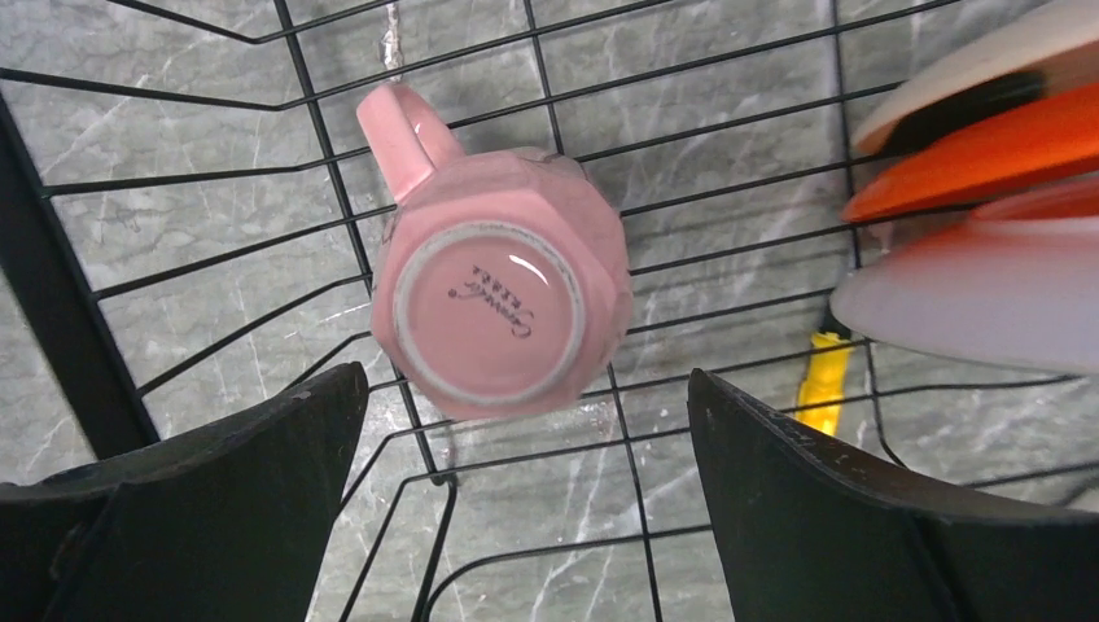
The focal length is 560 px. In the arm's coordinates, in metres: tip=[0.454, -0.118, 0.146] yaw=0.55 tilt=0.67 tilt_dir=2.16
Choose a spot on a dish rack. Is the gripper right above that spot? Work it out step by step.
Dish rack: at (58, 301)
Spot straight below the gripper: (525, 380)
Offset right in the image: about -0.110 m
Offset up in the image: about 0.023 m
Image right, in the arm's axes = (cos(yaw), sin(yaw)) = (cos(0.55), sin(0.55)) = (0.853, 0.523)
Image up, in the arm's axes = (-sin(yaw), cos(yaw)) = (-0.523, 0.853)
Move = offset right * image right + offset up * image up = -0.110 * (0.853, 0.523) + 0.023 * (-0.523, 0.853) = (-0.106, -0.038) m
New position = tip + move = (0.454, -0.118) + (-0.106, -0.038) = (0.348, -0.156) m
Distance to move = sqrt((-0.106)^2 + (-0.038)^2) = 0.113 m
Lined up (within 0.02 m)? 0.113 >= 0.02, so no
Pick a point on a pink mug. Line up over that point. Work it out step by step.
Pink mug: at (502, 271)
Spot straight below the gripper: (525, 380)
Offset right in the image: about -0.005 m
Offset up in the image: about 0.031 m
Image right, in the arm's axes = (cos(yaw), sin(yaw)) = (cos(0.55), sin(0.55)) = (0.853, 0.523)
Image up, in the arm's axes = (-sin(yaw), cos(yaw)) = (-0.523, 0.853)
Move = offset right * image right + offset up * image up = -0.005 * (0.853, 0.523) + 0.031 * (-0.523, 0.853) = (-0.020, 0.024) m
New position = tip + move = (0.454, -0.118) + (-0.020, 0.024) = (0.434, -0.094) m
Distance to move = sqrt((-0.020)^2 + 0.024^2) = 0.031 m
Lined up already (within 0.02 m)? 0.031 >= 0.02, so no
